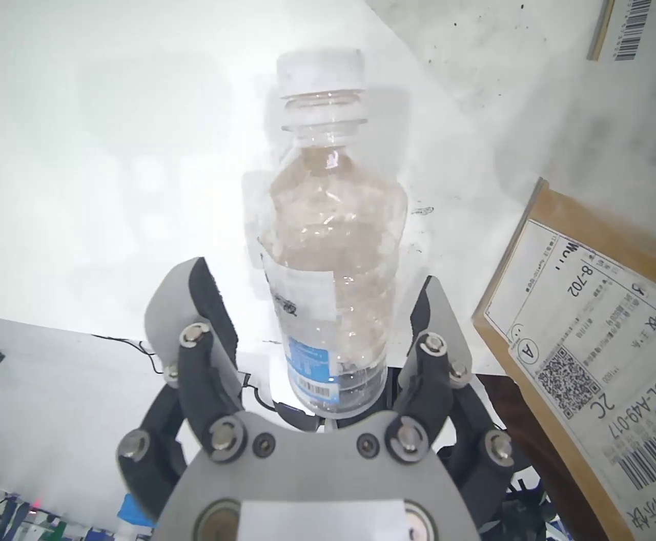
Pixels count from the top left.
In the actual world, the point at x=457, y=119 is how far from the white tabletop at x=128, y=152?
A. 10.6 centimeters
B. 17.0 centimeters
C. 6.5 centimeters
Answer:
B
Say which is more distant from the camera: the point at x=253, y=328 or the point at x=523, y=88.
A. the point at x=523, y=88
B. the point at x=253, y=328
Answer:
B
depth from camera for the white tabletop at x=128, y=152
A. 17.6 centimeters
B. 36.5 centimeters
C. 12.3 centimeters
D. 25.4 centimeters
Answer:
C
What distance separates the point at x=457, y=119 from the camera?
A. 17.1 centimeters
B. 11.9 centimeters
Answer:
B
